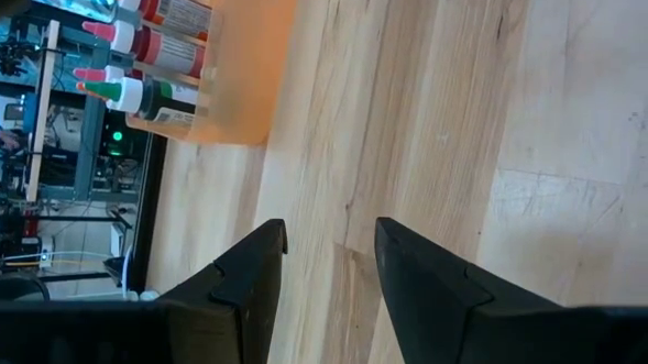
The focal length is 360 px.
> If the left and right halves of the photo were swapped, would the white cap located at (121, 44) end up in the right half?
yes
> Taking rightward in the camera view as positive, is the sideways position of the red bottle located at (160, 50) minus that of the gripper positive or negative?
negative
